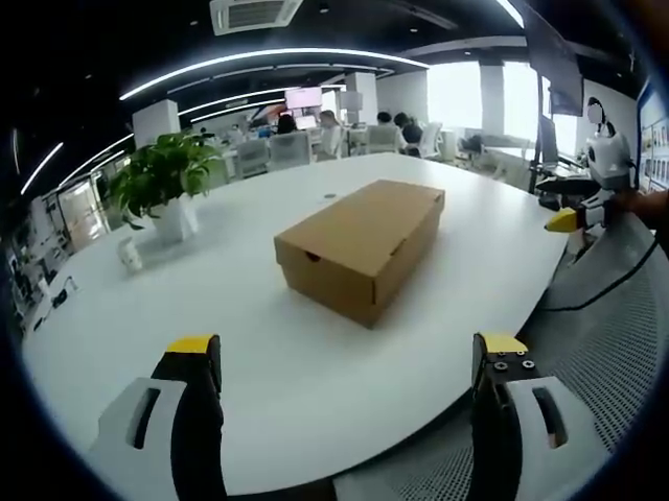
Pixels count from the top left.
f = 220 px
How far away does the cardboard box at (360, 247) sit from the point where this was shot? 10.1 inches or so.
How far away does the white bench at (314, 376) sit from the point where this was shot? 8.3 inches or so.
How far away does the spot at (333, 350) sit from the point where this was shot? 9.4 inches or so.
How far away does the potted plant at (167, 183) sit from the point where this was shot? 16.2 inches or so.
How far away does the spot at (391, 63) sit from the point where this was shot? 180.2 inches or so.
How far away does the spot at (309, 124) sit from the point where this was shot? 126.4 inches or so.
